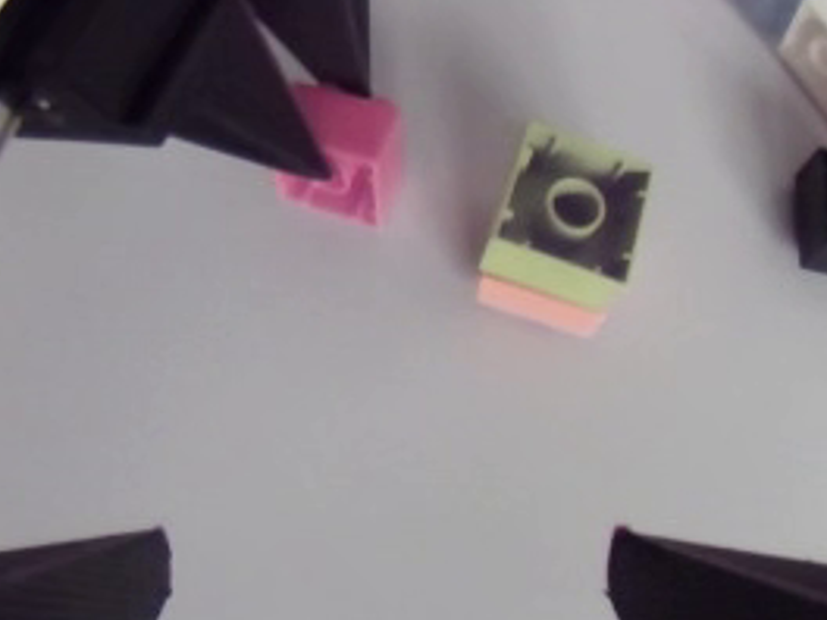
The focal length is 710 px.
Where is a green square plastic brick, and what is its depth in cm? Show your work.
Location: (568, 217)
Opposite edges: (504, 196), (634, 241)
Apparent span = √((634 − 504)² + (241 − 196)²) = 138 px
True span ≈ 3.0 cm
Distance from the camera = focal length × true span ÷ apparent span = 710 × 3.0 ÷ 138 = 15.4 cm
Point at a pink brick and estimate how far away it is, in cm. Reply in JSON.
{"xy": [358, 123], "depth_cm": 17.1}
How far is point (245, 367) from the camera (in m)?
0.191
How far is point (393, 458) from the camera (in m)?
0.183
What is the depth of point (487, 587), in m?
0.174
